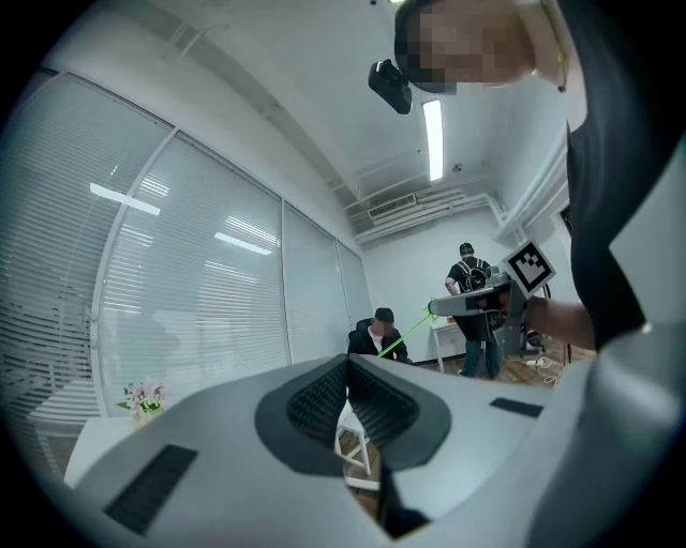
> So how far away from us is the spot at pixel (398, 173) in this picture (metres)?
2.57 m
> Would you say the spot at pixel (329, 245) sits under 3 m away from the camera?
Yes
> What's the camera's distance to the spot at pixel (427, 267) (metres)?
2.89 m
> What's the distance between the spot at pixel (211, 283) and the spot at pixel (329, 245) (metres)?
1.61 m
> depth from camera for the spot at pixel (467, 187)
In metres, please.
2.56 m
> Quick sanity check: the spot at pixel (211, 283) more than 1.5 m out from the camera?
No
